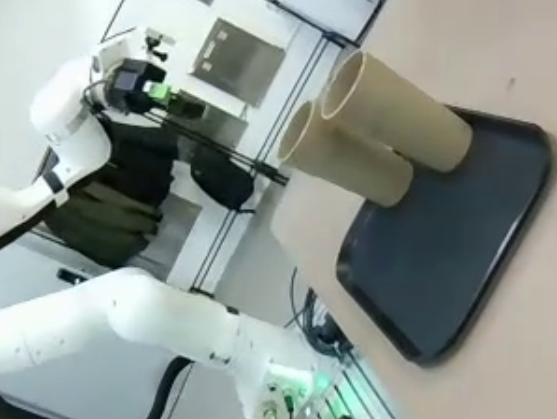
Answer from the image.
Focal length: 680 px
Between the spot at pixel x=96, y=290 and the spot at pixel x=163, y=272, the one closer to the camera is the spot at pixel x=96, y=290.
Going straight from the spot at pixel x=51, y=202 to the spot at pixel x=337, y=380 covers 0.6 m.
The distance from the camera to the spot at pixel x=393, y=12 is 1.2 m.
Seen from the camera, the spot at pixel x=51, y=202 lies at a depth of 1.2 m.
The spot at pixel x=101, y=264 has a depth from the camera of 4.4 m.
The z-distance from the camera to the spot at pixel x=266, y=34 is 4.5 m.
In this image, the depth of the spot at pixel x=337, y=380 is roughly 1.1 m.
